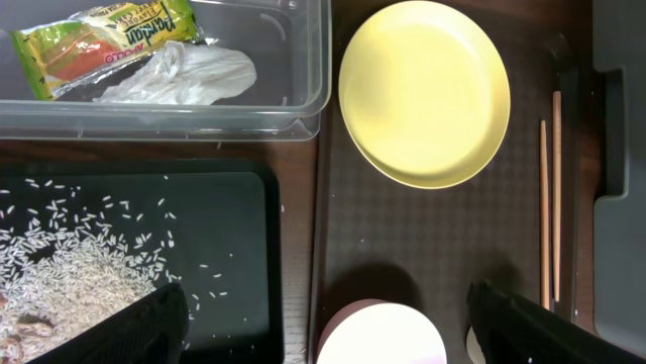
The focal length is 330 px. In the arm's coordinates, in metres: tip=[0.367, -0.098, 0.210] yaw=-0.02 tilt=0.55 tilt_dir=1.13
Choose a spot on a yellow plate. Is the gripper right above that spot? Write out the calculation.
Yellow plate: pixel (425, 85)
Spot straight below the gripper: (268, 228)
Error right in the picture ~ 0.157 m
Error up in the picture ~ 0.146 m
Picture right, in the arm's axes = (cos(yaw), sin(yaw)) = (cos(-0.02), sin(-0.02)) = (1.000, -0.020)
Picture up, in the arm's axes = (-sin(yaw), cos(yaw)) = (0.020, 1.000)
Move = error right * picture right + error up * picture up = 0.157 * (1.000, -0.020) + 0.146 * (0.020, 1.000) = (0.160, 0.143) m
New position = tip + move = (0.367, -0.098) + (0.160, 0.143) = (0.527, 0.045) m
Distance to move = sqrt(0.160**2 + 0.143**2) = 0.215 m
Lined up (within 0.02 m)? 0.215 >= 0.02, so no
